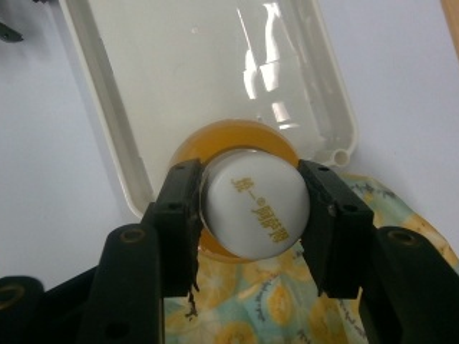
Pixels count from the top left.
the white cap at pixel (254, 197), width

Approx. 3.2 cm.

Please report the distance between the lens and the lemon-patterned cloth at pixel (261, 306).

Approx. 29.9 cm.

